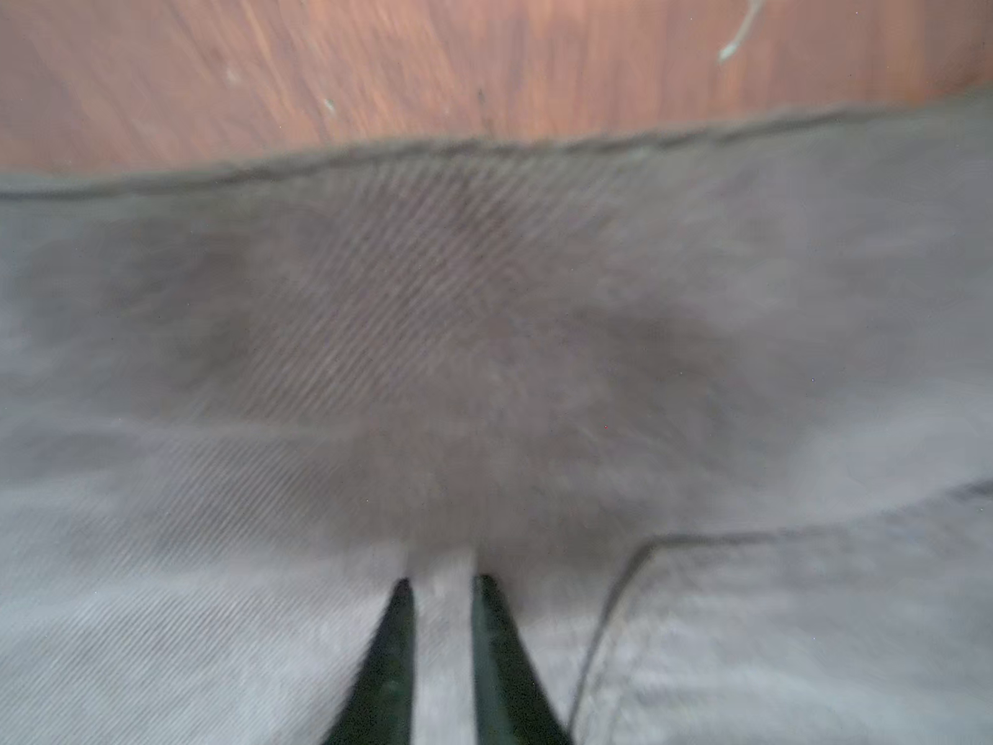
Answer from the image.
* **claw tip to the cloth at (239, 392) distance (mm):** 62
